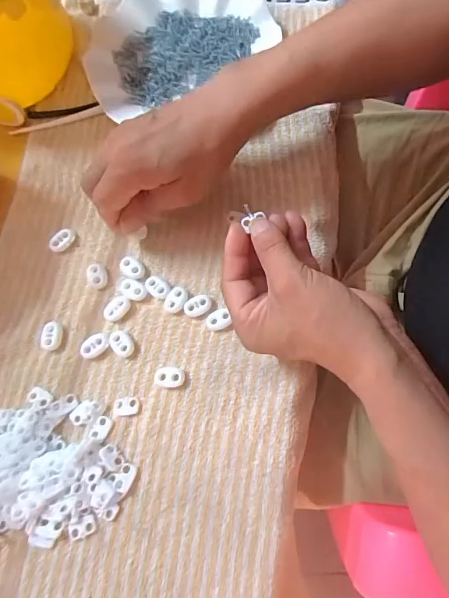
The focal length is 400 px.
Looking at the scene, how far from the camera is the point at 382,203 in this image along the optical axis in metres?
0.400

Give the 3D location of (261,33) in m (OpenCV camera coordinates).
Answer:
(0.040, -0.265, 0.376)

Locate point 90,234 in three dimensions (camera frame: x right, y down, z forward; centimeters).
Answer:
(-11.1, -6.0, 37.2)

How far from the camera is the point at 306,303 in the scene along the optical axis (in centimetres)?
23.2

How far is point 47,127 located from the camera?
0.404 m

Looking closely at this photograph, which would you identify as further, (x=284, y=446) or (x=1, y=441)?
(x=1, y=441)

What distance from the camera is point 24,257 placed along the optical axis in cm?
37.5

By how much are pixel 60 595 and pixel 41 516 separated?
0.052 meters

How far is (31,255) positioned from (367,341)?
0.966 feet

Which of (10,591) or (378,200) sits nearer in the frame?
(10,591)

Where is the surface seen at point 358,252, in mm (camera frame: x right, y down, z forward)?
(150, -53, 416)

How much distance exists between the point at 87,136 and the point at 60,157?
0.032 metres

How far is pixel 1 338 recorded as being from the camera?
363 mm

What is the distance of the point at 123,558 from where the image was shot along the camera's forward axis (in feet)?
0.992

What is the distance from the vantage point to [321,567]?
2.297 ft

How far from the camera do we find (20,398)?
34.4 centimetres

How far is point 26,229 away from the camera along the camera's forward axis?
0.385 m

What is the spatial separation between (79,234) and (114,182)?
10.2 centimetres

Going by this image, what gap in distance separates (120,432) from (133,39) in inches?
14.53

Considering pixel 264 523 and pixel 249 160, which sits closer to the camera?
pixel 264 523

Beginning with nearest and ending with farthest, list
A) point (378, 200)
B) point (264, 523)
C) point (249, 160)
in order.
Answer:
point (264, 523) → point (249, 160) → point (378, 200)

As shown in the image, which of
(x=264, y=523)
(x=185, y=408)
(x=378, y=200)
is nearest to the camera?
(x=264, y=523)

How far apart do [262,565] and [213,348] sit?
0.152 metres
